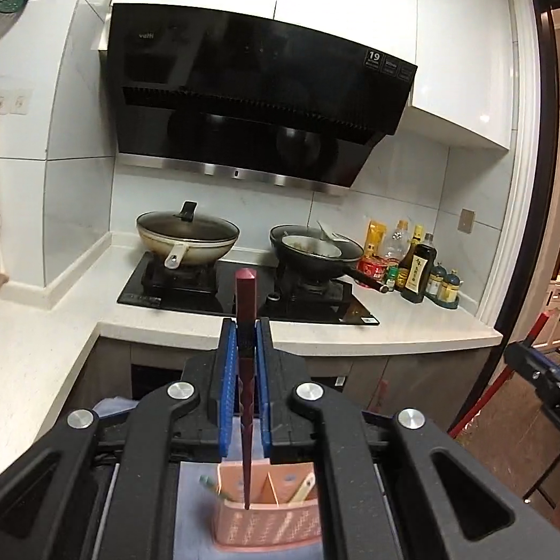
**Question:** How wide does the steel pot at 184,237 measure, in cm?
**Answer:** In reality, the steel pot at 184,237 is 17.5cm wide.

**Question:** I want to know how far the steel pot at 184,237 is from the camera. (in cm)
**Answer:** The steel pot at 184,237 has a depth from the camera of 93.5cm.

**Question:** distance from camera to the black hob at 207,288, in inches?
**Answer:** The black hob at 207,288 is at a depth of 38.8in.

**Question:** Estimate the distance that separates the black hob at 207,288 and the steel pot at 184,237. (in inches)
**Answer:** A straight line from the black hob at 207,288 to the steel pot at 184,237 would be 6.8in long.

